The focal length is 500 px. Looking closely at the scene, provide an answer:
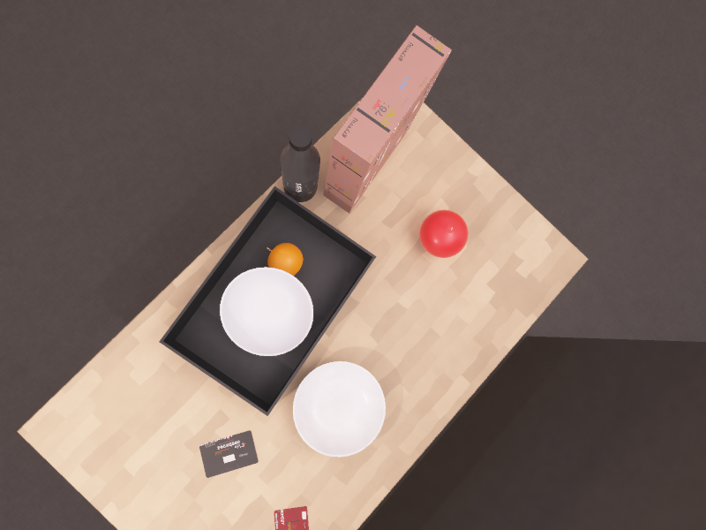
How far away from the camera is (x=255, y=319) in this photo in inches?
32.99

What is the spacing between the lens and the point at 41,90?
149.5 centimetres

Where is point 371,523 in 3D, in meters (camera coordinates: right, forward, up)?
(0.054, 1.410, -0.732)

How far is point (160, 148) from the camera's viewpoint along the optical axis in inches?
59.44

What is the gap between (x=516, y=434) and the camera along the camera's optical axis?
1146 millimetres

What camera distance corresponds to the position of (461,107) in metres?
1.631

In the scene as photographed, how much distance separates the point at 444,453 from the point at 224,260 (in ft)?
3.009

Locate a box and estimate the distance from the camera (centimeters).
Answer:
[382, 117], 62.7 centimeters

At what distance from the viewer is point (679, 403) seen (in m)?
0.808

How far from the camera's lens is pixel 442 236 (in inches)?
32.35

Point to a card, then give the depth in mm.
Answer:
(229, 454), 813 mm

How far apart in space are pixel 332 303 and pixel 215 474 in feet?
1.102

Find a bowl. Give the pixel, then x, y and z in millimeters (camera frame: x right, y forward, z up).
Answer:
[266,311], at (-145, 836, -78)

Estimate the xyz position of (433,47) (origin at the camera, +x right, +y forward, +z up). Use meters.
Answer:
(0.105, 0.646, 0.283)

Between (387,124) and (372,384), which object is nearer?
(387,124)

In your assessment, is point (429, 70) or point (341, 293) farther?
point (341, 293)

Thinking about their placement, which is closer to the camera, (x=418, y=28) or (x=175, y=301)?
(x=418, y=28)

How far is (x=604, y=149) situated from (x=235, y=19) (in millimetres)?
1286

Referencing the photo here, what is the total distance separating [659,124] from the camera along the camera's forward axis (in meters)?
1.700

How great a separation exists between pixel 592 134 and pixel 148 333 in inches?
59.99
